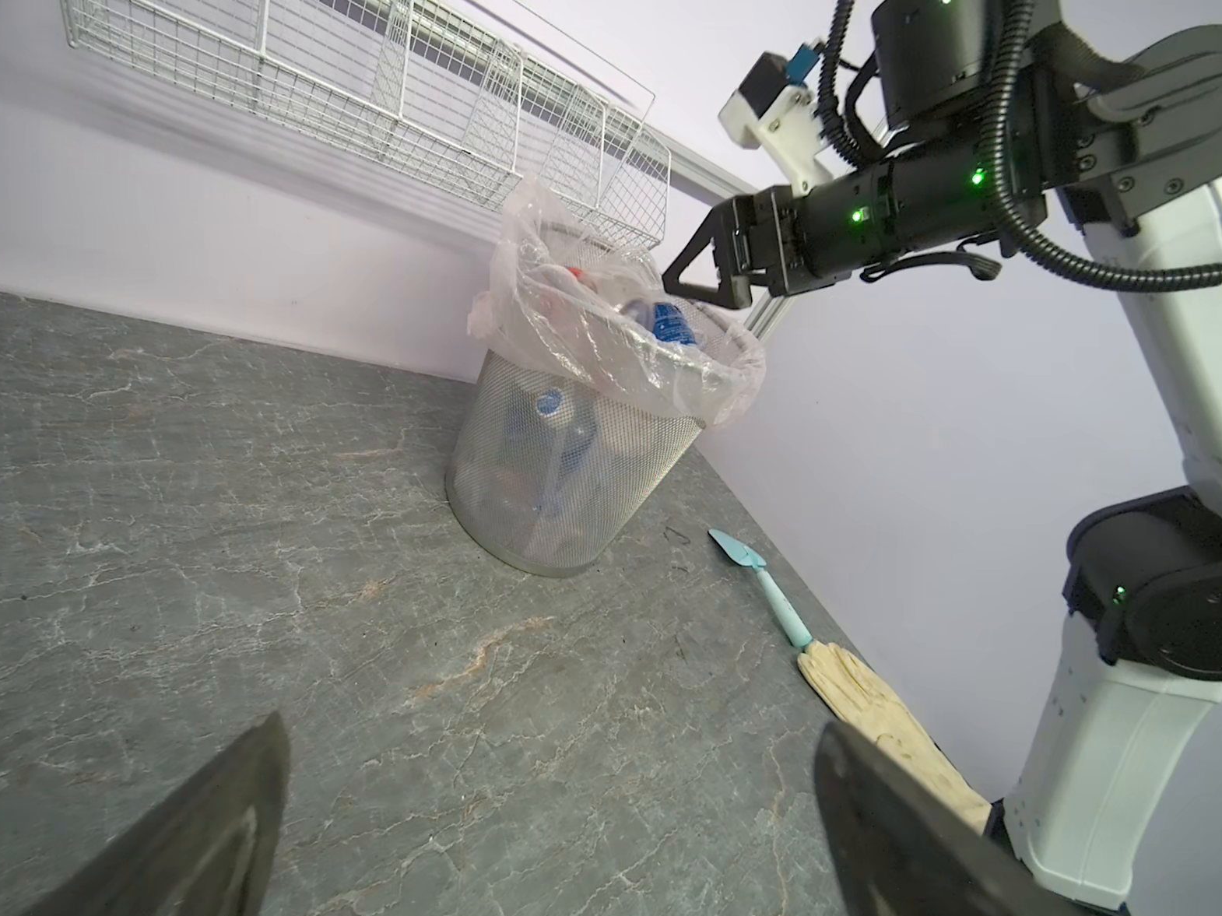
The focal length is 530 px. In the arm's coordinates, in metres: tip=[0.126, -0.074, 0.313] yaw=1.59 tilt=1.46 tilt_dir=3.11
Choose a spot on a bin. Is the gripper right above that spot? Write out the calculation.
Bin: pixel (556, 484)
Going straight down, the gripper lands: below the picture
Gap right in the picture ≈ 0.112 m
Gap up in the picture ≈ 0.360 m
Picture right, in the arm's axes = (cos(yaw), sin(yaw)) = (cos(1.59), sin(1.59)) = (-0.019, 1.000)
Picture up, in the arm's axes = (-sin(yaw), cos(yaw)) = (-1.000, -0.019)
Move = gap right * picture right + gap up * picture up = 0.112 * (-0.019, 1.000) + 0.360 * (-1.000, -0.019) = (-0.362, 0.105) m
Target = tip + move = (0.126, -0.074) + (-0.362, 0.105) = (-0.236, 0.031) m
Distance to move = sqrt((-0.362)^2 + 0.105^2) = 0.377 m
Lined up (within 0.02 m)? 0.377 >= 0.02, so no
